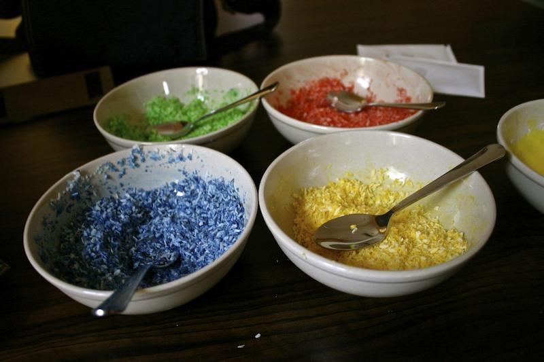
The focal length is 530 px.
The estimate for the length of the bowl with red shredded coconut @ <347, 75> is 6.3 inches.
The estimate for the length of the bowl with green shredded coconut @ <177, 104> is 6.2 inches.
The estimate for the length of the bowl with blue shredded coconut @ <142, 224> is 6.3 inches.
